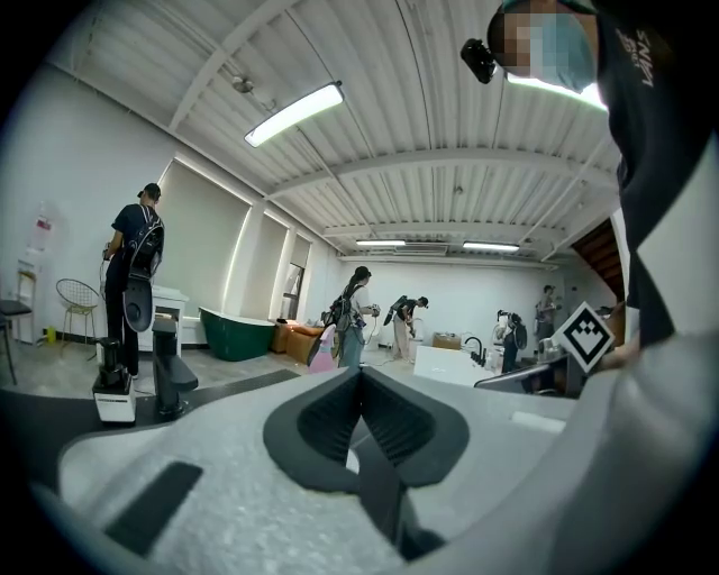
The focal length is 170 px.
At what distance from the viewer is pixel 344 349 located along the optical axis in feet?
5.947

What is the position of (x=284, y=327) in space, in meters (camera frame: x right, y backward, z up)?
(-1.308, -2.736, -0.737)

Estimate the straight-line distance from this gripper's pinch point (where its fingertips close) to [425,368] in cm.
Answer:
161.5

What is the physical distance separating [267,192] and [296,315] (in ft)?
9.575

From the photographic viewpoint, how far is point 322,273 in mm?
4821

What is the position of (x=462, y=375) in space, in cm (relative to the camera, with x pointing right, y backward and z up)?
(90.2, -126.9, -81.0)

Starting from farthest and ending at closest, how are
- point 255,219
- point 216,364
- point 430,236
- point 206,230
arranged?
point 430,236
point 255,219
point 206,230
point 216,364

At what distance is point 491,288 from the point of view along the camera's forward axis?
3802 millimetres

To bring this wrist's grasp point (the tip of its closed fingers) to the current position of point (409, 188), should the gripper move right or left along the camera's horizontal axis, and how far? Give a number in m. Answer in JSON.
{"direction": "right", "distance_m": 0.763}

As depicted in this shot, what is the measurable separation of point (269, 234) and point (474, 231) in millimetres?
4085

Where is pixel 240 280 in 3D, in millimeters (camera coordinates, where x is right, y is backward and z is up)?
(-2097, -2615, 80)

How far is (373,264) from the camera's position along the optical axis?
509.0cm

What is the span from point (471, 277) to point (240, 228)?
5.338 metres

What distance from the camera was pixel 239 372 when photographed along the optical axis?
1685mm

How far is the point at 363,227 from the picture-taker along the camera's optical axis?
3.836 meters

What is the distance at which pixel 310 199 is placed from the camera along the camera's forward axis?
10.087ft

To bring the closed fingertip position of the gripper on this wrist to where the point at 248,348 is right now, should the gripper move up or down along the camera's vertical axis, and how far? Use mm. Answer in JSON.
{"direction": "down", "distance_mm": 890}

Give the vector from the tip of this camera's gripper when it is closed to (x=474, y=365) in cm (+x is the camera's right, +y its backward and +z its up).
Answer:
(123.0, -142.7, -82.7)

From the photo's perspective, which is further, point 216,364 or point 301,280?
point 301,280

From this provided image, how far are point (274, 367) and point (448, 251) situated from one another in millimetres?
4662

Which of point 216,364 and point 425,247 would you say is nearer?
point 216,364

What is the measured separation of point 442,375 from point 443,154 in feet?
7.562

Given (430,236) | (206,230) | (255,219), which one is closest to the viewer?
(206,230)

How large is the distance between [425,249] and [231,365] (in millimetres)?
4473

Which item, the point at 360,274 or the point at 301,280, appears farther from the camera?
the point at 301,280

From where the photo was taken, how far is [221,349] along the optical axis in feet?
6.051

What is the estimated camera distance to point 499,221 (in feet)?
8.693
